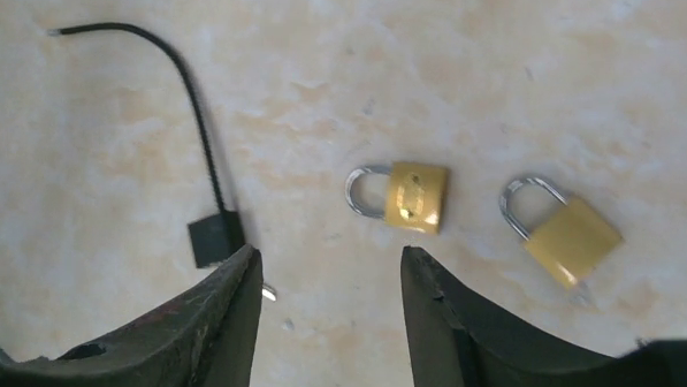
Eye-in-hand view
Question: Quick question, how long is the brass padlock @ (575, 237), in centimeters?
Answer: It measures roughly 5.7 cm.

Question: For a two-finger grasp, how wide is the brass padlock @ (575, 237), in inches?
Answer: Probably around 1.4 in.

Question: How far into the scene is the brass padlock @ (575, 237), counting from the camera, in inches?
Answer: Approximately 9.6 in.

